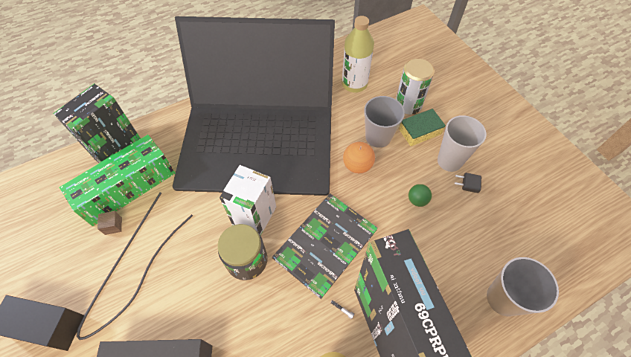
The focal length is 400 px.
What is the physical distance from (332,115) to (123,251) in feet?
1.774

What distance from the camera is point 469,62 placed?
3.426 feet

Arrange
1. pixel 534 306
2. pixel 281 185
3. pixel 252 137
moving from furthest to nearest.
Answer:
pixel 252 137 > pixel 281 185 > pixel 534 306

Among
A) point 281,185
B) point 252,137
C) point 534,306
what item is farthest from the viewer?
point 252,137

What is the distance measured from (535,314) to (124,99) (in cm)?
183.8

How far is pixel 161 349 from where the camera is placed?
626 mm

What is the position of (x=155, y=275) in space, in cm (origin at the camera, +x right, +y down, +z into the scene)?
(-30.8, 18.7, 76.7)

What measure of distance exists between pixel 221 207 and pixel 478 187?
0.541m

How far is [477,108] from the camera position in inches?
38.06

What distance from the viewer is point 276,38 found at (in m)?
0.855

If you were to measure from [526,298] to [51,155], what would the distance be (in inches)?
40.60

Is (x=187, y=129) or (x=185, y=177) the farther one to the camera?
(x=187, y=129)

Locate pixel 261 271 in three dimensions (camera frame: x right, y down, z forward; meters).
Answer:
(-0.102, 0.177, 0.759)

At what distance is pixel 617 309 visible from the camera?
1393 millimetres

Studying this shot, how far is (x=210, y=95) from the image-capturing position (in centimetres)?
93.8

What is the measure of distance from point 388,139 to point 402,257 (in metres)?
0.410

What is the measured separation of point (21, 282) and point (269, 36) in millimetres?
690

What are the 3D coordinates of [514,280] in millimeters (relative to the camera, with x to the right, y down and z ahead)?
(366, 187, 735)

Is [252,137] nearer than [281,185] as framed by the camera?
No

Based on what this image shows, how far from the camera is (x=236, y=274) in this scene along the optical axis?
0.723 meters

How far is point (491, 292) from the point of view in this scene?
2.343 feet

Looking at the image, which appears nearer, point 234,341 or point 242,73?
point 234,341

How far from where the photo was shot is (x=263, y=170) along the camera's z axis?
86.9 cm
